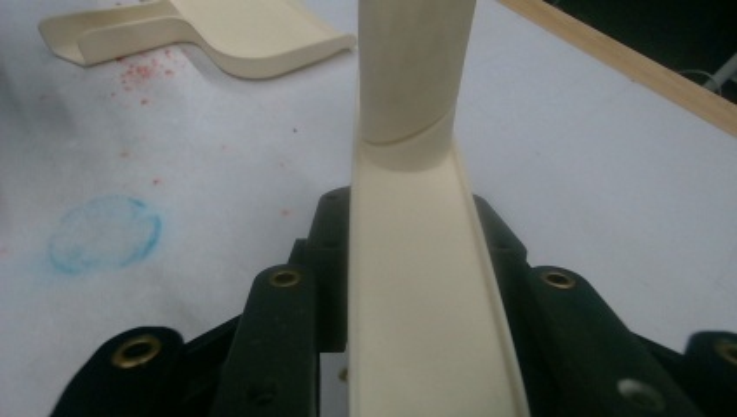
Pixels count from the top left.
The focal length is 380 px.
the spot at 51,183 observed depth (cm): 19.5
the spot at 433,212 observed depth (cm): 8.8
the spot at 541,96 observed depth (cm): 29.2
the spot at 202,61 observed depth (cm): 26.8
